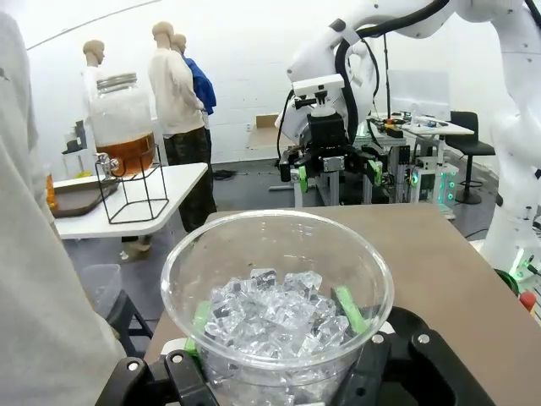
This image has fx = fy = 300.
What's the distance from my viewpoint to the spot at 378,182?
36.7 centimetres.
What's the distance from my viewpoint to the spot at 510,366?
28.8 centimetres.
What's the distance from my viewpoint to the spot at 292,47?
349.1 centimetres.
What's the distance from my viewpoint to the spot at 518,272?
58.3 centimetres.
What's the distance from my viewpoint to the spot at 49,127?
329.2 centimetres.
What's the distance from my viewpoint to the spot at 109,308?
108.5 centimetres.
